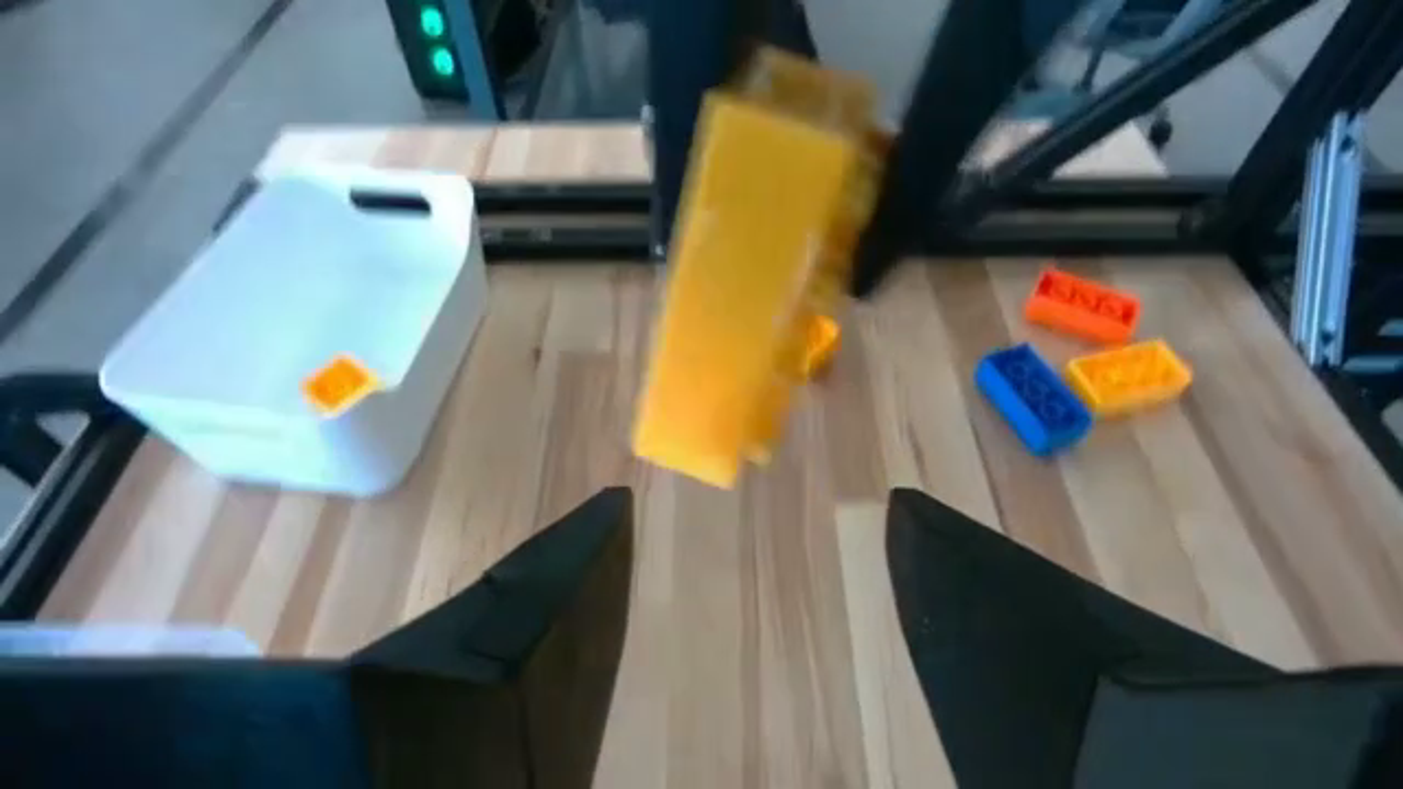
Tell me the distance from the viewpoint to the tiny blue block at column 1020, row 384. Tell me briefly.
The depth of the tiny blue block at column 1020, row 384 is 41.3 centimeters.
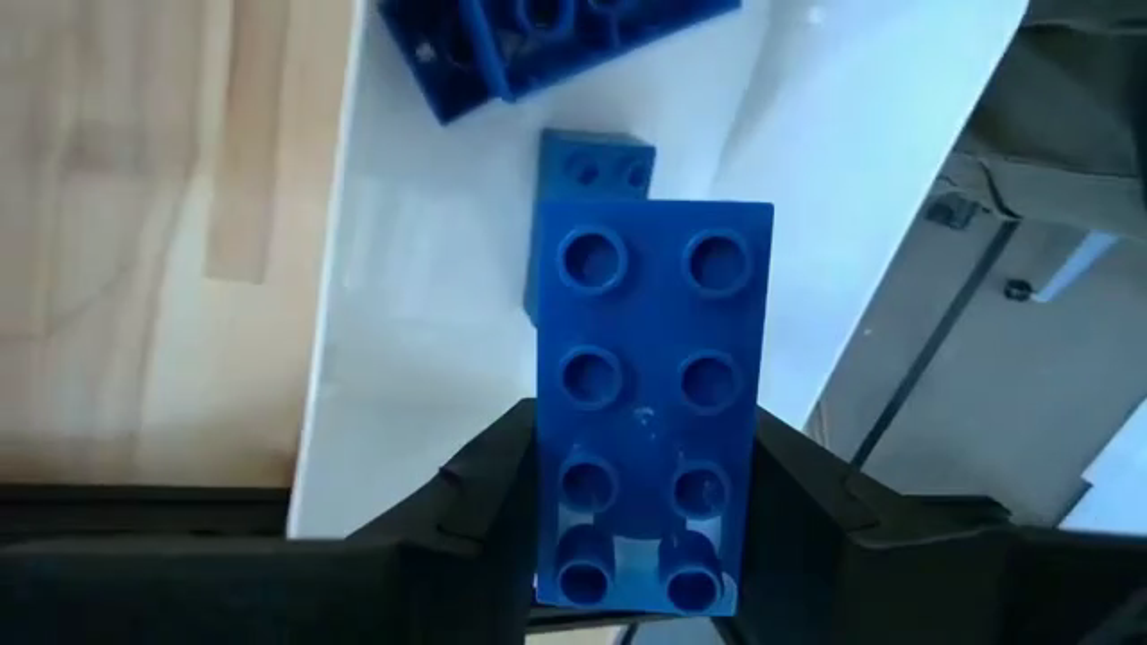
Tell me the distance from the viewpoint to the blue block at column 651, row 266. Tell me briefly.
The depth of the blue block at column 651, row 266 is 7.6 centimeters.
